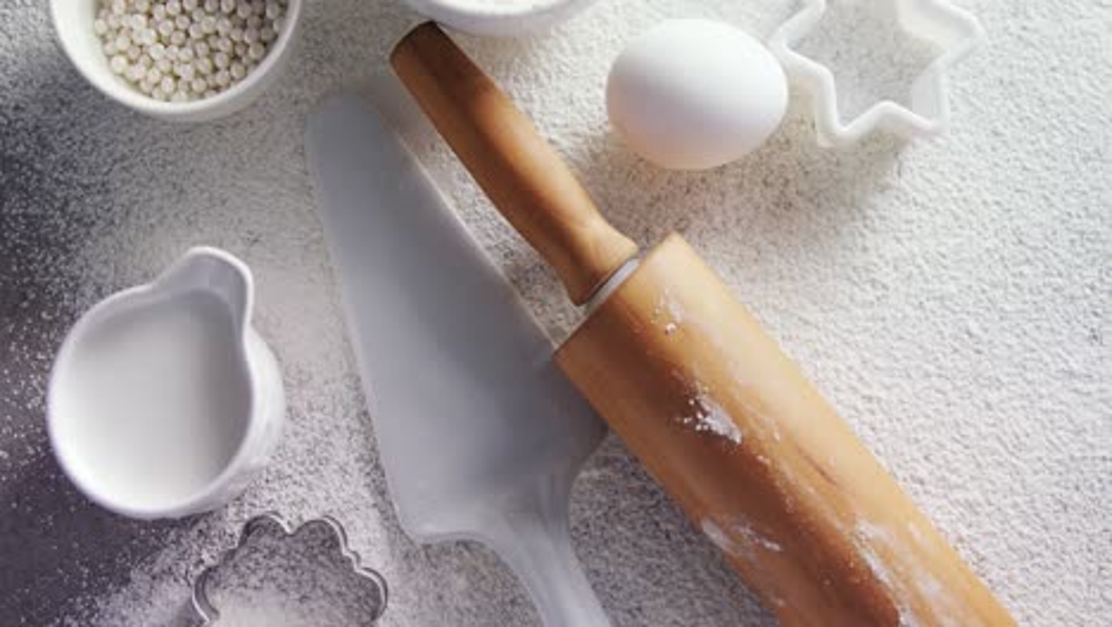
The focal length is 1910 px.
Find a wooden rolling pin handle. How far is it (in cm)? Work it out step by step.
Position in the image: (512, 162)
Endpoints: (407, 36), (607, 276)
Size in the image = sqrt((607 - 407)^2 + (276 - 36)^2) = 312 px
Real size ≈ 9.9 cm
Depth = focal length * real size / size in the image = 1910 * 9.9 / 312 = 60.6 cm
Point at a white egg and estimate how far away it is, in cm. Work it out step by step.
Position in the image: (695, 93)
Endpoints: (607, 98), (787, 91)
Size in the image = sqrt((787 - 607)^2 + (98 - 91)^2) = 180 px
Real size ≈ 5.7 cm
Depth = focal length * real size / size in the image = 1910 * 5.7 / 180 = 60.5 cm
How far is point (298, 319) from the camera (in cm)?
65.2
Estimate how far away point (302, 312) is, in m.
0.65
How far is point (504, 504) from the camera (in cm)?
62.8
